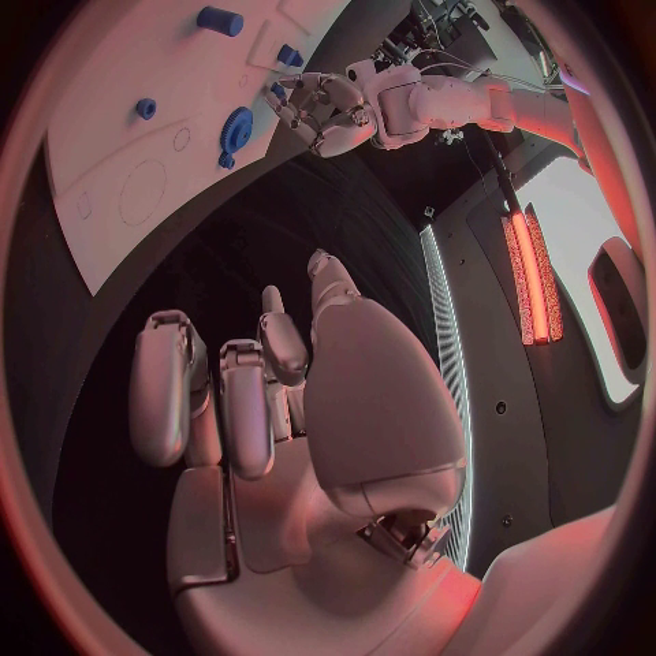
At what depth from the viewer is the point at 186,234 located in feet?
0.90

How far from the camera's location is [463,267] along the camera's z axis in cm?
185.3

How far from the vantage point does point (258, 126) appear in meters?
0.25

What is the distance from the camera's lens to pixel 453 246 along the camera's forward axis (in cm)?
209.5

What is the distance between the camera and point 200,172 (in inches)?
7.65

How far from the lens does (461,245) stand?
1972 mm

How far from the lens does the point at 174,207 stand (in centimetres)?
18.6

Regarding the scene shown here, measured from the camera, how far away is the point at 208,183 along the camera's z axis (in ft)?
0.75
